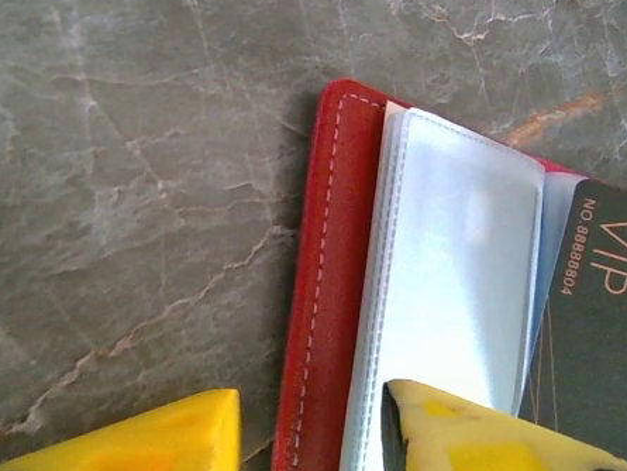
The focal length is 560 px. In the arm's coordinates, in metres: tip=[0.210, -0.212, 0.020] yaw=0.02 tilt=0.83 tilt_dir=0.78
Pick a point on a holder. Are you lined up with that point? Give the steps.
Holder: pixel (319, 289)
Going straight down, the gripper lands at: (297, 404)
Error right in the picture ≈ 0.004 m
Error up in the picture ≈ 0.020 m
Picture right, in the arm's axes = (cos(yaw), sin(yaw)) = (cos(0.02), sin(0.02)) = (1.000, 0.020)
Picture up, in the arm's axes = (-sin(yaw), cos(yaw)) = (-0.020, 1.000)
Move = error right × picture right + error up × picture up = 0.004 × (1.000, 0.020) + 0.020 × (-0.020, 1.000) = (0.004, 0.020) m
New position = tip + move = (0.210, -0.212) + (0.004, 0.020) = (0.214, -0.192) m
Length of the move = √(0.004² + 0.020²) = 0.02040 m
Lined up (within 0.02 m)? 0.02040 ≥ 0.02, so no
